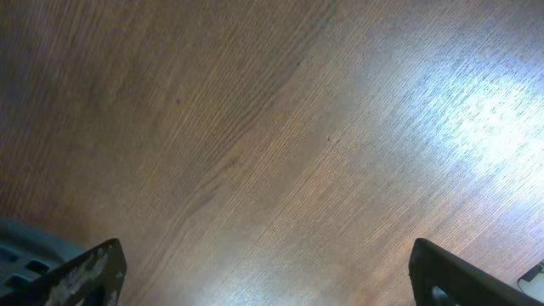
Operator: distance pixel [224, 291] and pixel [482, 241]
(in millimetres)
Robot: Approx. 321 millimetres
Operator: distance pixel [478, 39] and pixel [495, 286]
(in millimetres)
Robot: Approx. 267 millimetres
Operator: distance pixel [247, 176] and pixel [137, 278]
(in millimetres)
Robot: Approx. 205 millimetres
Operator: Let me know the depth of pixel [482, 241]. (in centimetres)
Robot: Approx. 32.5 centimetres
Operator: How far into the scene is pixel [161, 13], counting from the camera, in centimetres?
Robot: Approx. 24.4 centimetres
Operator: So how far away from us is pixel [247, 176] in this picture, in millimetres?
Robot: Approx. 298 millimetres
